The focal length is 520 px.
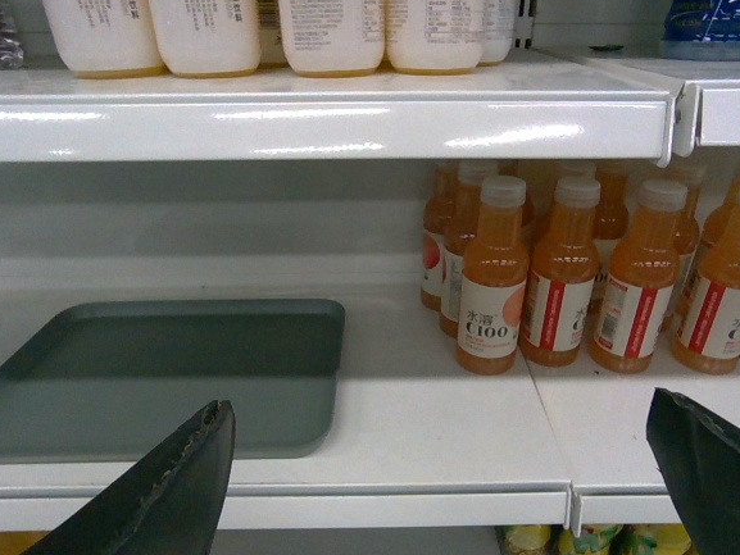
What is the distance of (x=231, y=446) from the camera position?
99mm

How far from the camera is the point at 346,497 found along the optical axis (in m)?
0.395

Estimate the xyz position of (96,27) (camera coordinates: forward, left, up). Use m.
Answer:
(0.322, 0.164, 0.151)

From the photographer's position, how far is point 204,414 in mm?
93

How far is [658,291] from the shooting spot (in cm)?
47.1

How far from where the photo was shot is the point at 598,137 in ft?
0.873

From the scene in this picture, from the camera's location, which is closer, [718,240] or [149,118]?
[149,118]

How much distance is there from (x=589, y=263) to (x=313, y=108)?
13.02 inches

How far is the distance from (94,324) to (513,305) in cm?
48.4

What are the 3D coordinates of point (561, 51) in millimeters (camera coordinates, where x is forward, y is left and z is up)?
(516, -192, 227)

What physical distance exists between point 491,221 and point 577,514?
0.258 metres

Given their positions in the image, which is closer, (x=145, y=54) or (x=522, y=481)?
(x=145, y=54)

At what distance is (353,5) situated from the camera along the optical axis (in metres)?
0.303

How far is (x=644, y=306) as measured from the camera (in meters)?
0.481

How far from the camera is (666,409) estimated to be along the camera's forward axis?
3.63 inches

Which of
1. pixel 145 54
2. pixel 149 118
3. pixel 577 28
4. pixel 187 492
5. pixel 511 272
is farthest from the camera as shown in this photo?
pixel 577 28

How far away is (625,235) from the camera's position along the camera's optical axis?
532 mm

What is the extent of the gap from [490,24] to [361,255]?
35.0cm

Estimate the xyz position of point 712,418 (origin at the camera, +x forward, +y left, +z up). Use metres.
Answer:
(0.088, -0.061, -0.025)

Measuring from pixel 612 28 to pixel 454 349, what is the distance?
15.48 inches

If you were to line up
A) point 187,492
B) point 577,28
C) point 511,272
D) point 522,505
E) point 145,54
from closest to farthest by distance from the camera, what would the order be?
point 187,492
point 145,54
point 522,505
point 511,272
point 577,28

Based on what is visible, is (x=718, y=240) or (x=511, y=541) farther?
(x=511, y=541)

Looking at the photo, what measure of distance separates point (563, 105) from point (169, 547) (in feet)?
0.851
